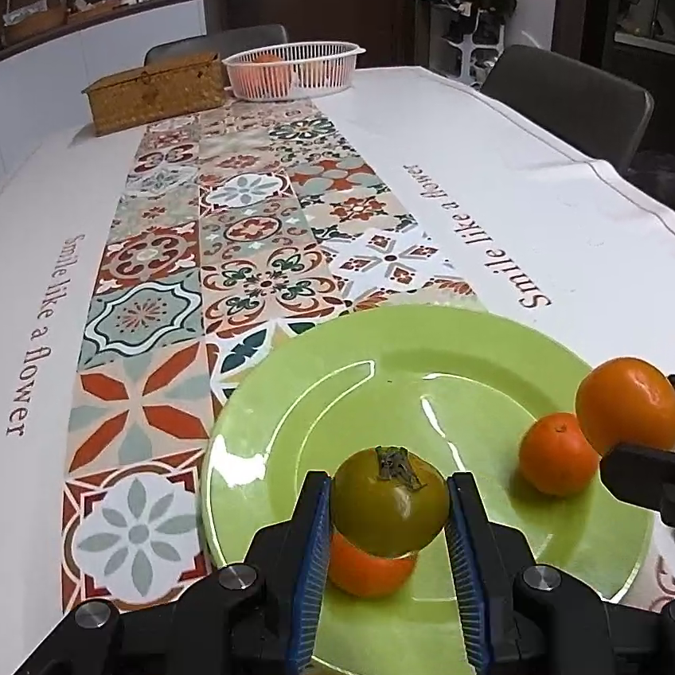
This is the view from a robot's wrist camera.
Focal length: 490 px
1. Which side of centre, left or right, is the only one the part of the green plate at x=444, y=383 is absent from?
A: left B: right
A
2. To slide the wicker box at x=126, y=99 toward the centre of the photo, which side of it should you push on, right or left?
A: left B: right
A
3. If the orange at x=555, y=454 drifted to the left in the image and the green fruit at x=387, y=494 didn't move, would the two get closer horizontally?
A: yes B: no
A
4. If the image were flipped so that up becomes down, which side of the green fruit at x=387, y=494 would the orange at x=555, y=454 be on, left or right?
A: left B: right
B
